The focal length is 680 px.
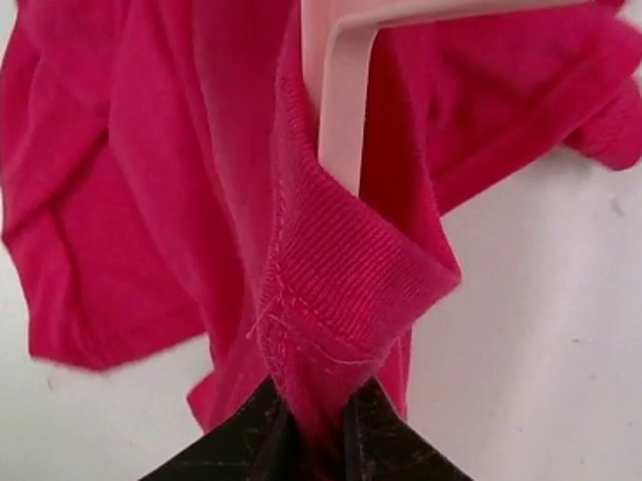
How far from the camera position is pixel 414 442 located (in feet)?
0.31

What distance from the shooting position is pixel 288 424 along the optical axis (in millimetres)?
110

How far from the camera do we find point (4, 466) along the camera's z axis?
0.35m

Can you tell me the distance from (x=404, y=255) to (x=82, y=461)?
0.28 meters

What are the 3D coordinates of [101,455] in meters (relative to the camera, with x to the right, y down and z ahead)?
(-0.109, 0.107, 0.330)

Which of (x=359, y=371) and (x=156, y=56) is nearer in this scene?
(x=359, y=371)

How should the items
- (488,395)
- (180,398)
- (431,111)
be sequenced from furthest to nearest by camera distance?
(180,398)
(488,395)
(431,111)

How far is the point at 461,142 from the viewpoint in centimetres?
23.6

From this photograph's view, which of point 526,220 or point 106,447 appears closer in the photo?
point 526,220

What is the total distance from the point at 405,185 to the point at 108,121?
0.643 ft

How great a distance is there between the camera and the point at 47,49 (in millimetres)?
276

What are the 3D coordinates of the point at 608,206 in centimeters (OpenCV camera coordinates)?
(10.9, -1.3, 25.5)

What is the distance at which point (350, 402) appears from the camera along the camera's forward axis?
116mm

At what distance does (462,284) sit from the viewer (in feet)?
0.90

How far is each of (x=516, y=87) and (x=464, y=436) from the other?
14.8 cm

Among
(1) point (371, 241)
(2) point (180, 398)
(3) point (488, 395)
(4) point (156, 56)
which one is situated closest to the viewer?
(1) point (371, 241)

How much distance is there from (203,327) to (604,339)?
0.558ft

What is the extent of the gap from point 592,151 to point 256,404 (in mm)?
161

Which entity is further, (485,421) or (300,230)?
(485,421)

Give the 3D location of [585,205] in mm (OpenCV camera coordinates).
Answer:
(101, -13, 257)

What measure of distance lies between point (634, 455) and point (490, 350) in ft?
0.24

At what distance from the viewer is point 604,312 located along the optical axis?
262 millimetres

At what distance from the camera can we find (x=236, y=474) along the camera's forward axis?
84 millimetres
